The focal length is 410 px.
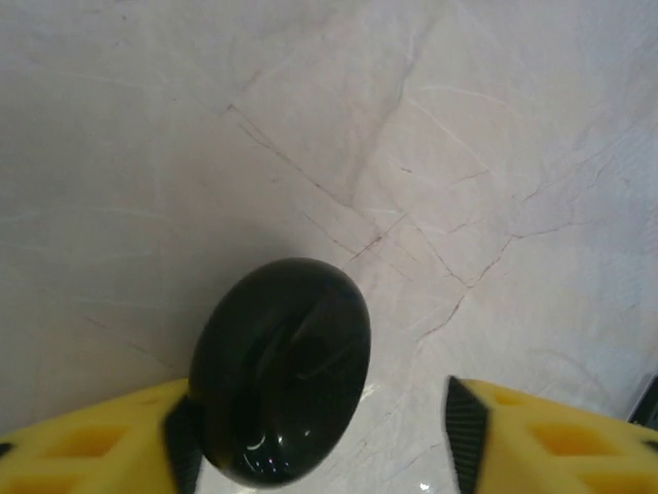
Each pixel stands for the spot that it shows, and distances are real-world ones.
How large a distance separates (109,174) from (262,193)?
3.3cm

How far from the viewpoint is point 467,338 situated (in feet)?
0.538

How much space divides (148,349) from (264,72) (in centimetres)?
6.6

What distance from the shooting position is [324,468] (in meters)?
0.124

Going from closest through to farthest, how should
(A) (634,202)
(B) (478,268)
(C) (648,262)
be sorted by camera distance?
(B) (478,268), (A) (634,202), (C) (648,262)

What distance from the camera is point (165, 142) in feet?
0.266

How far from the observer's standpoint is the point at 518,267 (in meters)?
0.182

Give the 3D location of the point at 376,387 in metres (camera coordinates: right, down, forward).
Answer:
(0.018, 0.046, 0.134)

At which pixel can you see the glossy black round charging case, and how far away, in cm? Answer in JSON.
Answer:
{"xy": [281, 371], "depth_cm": 7.4}

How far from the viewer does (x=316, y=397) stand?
8.2 centimetres

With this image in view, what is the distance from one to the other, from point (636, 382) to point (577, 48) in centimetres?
31.4

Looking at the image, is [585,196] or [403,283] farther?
[585,196]

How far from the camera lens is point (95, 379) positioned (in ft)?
0.262

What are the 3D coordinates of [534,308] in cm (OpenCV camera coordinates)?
(10.4, 3.0, 19.8)

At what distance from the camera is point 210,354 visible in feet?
0.237

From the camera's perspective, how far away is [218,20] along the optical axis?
0.274ft

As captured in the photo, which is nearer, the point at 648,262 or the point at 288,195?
the point at 288,195
